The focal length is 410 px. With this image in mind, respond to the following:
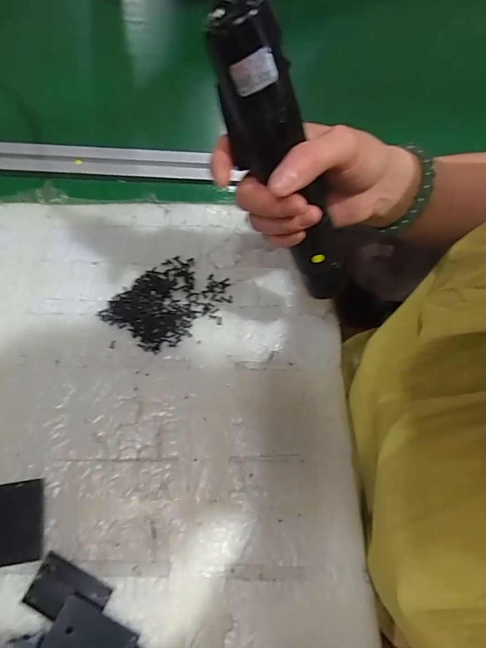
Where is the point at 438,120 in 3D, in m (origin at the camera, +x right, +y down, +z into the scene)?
(0.410, -0.431, 0.892)

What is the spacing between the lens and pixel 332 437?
1.150 feet

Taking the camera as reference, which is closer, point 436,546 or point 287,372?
point 436,546

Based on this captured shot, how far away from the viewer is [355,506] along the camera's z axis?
333mm

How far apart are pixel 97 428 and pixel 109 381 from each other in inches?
1.57

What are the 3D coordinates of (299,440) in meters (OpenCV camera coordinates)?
(0.046, 0.095, 0.348)

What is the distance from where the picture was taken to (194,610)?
0.972 feet

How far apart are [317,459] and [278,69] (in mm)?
278

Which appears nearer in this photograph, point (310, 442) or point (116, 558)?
point (116, 558)

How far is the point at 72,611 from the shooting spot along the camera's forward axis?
0.905 feet

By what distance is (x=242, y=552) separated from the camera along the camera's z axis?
0.314 meters

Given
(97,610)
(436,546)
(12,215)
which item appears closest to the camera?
(436,546)

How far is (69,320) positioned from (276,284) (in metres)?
0.197

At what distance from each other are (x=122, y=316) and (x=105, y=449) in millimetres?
117

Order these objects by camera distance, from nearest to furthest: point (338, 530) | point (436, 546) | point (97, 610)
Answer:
point (436, 546) → point (97, 610) → point (338, 530)

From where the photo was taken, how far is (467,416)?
0.232 metres

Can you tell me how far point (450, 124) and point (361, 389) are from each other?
2.555 feet

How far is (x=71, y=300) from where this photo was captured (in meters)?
0.377

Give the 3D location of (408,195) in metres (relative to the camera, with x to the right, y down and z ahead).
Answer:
(0.122, -0.096, 0.315)

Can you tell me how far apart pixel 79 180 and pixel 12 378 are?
0.751ft

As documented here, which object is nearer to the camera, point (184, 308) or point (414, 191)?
point (414, 191)

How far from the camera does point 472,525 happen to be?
209 mm

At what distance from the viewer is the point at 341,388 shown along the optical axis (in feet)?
1.214
